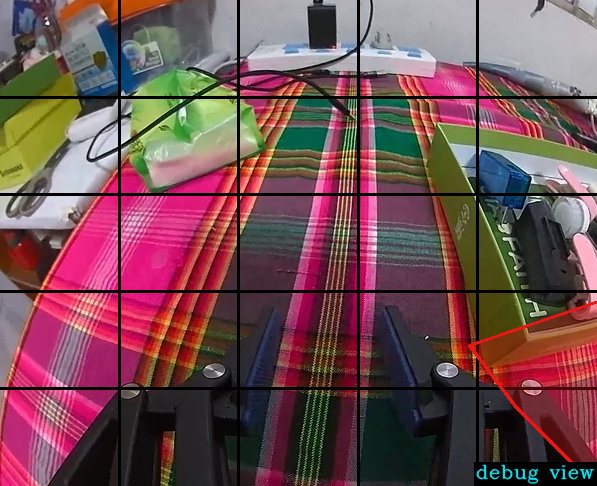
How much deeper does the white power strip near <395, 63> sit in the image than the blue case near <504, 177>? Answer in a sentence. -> The distance from the camera to the white power strip near <395, 63> minus the distance to the blue case near <504, 177> comes out to 17.8cm.
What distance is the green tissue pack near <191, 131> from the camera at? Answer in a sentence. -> The camera is separated from the green tissue pack near <191, 131> by 17.1cm.
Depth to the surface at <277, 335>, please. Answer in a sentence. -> From where the picture was taken, the surface at <277, 335> is about 11.3cm away.
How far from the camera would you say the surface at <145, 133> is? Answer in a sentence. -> The camera sees the surface at <145, 133> at a depth of 18.2cm.
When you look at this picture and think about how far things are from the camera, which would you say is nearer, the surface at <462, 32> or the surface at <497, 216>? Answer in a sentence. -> Between the surface at <462, 32> and the surface at <497, 216>, the one more in the foreground is the surface at <497, 216>.
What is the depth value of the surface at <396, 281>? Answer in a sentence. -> The surface at <396, 281> appears at a camera distance of 13.5cm.
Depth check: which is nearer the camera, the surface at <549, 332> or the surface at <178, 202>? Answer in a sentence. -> Comparing how far the surface at <549, 332> and the surface at <178, 202> are from the camera, the nearer is the surface at <549, 332>.
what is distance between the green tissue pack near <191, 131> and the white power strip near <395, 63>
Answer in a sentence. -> In the real scene, the green tissue pack near <191, 131> and the white power strip near <395, 63> are separated by 28.5cm, point to point.
